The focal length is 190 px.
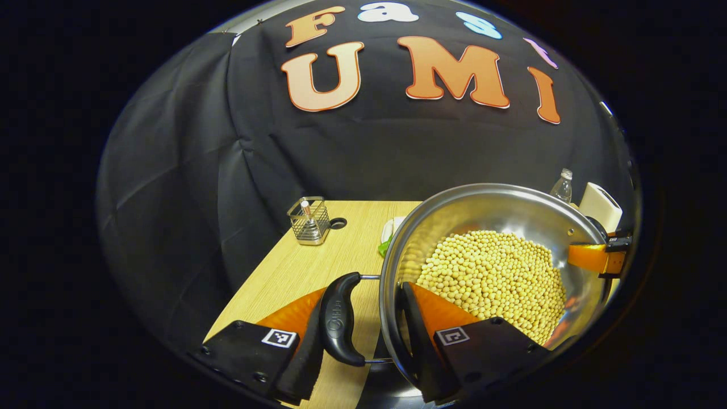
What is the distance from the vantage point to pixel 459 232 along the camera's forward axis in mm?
206

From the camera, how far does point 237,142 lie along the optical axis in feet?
1.94

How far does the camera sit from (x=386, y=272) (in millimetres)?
119

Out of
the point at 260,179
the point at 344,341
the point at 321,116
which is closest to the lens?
the point at 344,341

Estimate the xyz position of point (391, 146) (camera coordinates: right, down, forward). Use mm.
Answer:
(90, -215, 549)

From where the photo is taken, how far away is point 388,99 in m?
0.45

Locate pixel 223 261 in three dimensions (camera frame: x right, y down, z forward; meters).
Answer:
(-0.609, 0.272, 0.588)

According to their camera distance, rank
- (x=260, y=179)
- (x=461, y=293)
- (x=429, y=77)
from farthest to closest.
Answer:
(x=260, y=179), (x=429, y=77), (x=461, y=293)

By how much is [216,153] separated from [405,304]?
78.9 centimetres

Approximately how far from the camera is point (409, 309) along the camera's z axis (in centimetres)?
9.1

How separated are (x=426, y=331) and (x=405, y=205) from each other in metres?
0.58

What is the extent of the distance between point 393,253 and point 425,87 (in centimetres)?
53.4

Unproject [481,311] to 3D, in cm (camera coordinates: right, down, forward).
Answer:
(11.2, 11.3, 11.6)

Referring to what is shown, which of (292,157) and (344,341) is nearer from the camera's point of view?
(344,341)

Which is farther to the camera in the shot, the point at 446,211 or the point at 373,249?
the point at 373,249

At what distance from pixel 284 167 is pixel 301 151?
0.11 metres

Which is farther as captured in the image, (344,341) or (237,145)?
(237,145)

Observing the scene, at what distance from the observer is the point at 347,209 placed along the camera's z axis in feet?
2.06

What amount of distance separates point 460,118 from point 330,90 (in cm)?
41.7

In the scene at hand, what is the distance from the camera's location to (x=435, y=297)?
0.10 meters

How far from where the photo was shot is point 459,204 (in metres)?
0.19

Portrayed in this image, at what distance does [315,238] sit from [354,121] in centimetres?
41.0

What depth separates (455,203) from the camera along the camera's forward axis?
0.605 ft
